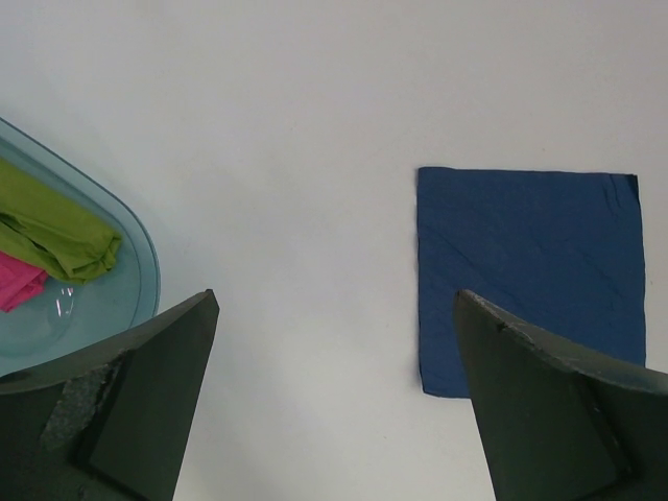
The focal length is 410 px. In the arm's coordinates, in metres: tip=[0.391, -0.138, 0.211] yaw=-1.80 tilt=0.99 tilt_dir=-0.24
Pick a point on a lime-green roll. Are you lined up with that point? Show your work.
Lime-green roll: at (49, 232)
Where the gripper would land if it went straight down: (332, 300)
Offset right in the image ≈ -0.223 m
Offset up in the image ≈ 0.056 m
Image right, in the arm's axes = (cos(yaw), sin(yaw)) = (cos(-1.80), sin(-1.80)) = (-0.227, -0.974)
Image up, in the arm's axes = (-sin(yaw), cos(yaw)) = (0.974, -0.227)
Move = offset right × image right + offset up × image up = -0.223 × (-0.227, -0.974) + 0.056 × (0.974, -0.227) = (0.105, 0.204) m
Target = tip + move = (0.391, -0.138) + (0.105, 0.204) = (0.496, 0.066) m
Length of the move = √(0.105² + 0.204²) = 0.229 m
Lined up (within 0.02 m)? 0.229 ≥ 0.02, so no
